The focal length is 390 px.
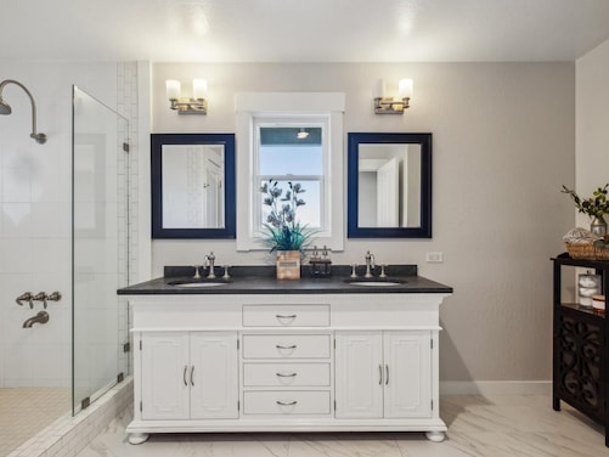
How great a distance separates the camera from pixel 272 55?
2.74 metres

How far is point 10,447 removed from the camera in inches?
74.7

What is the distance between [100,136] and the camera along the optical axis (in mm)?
2505

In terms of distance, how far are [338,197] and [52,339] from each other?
223 centimetres

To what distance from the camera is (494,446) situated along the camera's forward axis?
2.04 metres

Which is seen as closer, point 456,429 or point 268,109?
point 456,429

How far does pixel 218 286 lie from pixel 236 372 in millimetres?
510

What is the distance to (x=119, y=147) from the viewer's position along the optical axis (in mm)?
2733

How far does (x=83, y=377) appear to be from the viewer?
2.28 m

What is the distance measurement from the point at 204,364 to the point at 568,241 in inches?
89.9

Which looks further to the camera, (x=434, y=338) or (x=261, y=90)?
(x=261, y=90)

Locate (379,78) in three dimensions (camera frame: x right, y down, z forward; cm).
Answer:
(55, -108, 280)

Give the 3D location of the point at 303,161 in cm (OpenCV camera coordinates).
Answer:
(-1, -50, 288)

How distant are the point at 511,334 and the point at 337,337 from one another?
1.47m

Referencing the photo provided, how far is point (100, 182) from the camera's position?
8.31 ft

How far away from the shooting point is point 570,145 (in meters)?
2.73

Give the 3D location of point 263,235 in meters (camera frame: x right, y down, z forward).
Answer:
(-0.30, 0.05, 2.86)

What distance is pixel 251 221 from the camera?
2.84 m

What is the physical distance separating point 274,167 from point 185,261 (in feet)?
3.11

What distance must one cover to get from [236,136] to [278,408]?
1.84 metres
